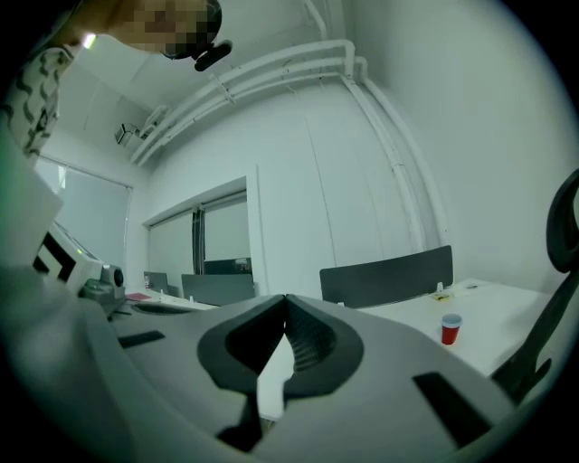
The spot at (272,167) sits 101 cm from the camera.
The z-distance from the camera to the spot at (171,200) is 136 cm.
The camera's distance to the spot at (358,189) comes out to 82 cm.
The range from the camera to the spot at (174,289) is 137 cm.
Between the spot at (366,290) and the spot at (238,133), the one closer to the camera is the spot at (366,290).
